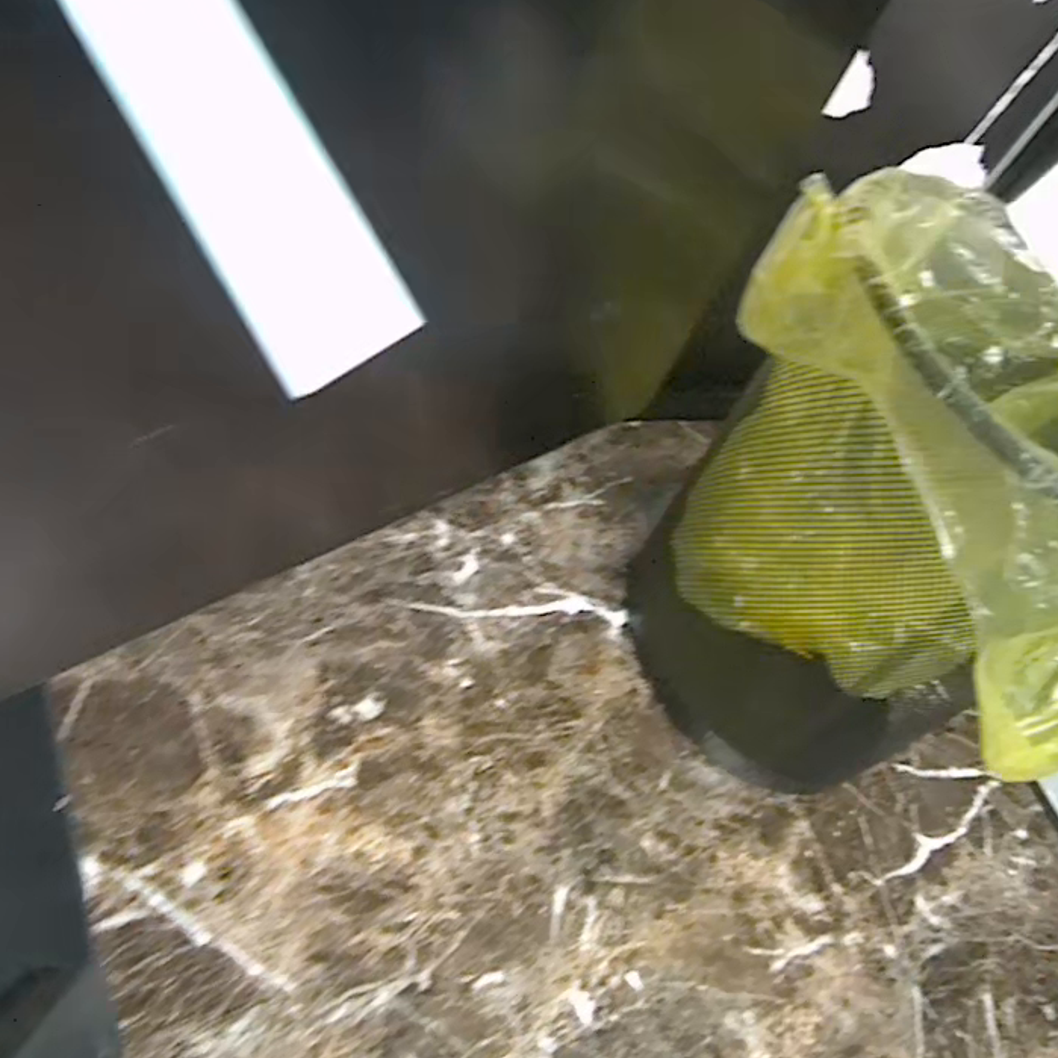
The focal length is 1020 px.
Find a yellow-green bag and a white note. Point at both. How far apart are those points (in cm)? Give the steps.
Yellow-green bag: pixel (893, 492), depth ~ 47.1 cm
White note: pixel (224, 115), depth ~ 14.9 cm
Gap across the image ~ 20.5 cm
Depth gap = 47.1 - 14.9 = 32.2 cm
Straight-line distance = sqrt(gap across the image**2 + depth gap**2) = sqrt(20.5**2 + 32.2**2) = 38.2 cm
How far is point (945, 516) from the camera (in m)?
0.43
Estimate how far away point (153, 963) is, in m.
0.40
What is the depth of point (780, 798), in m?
0.59
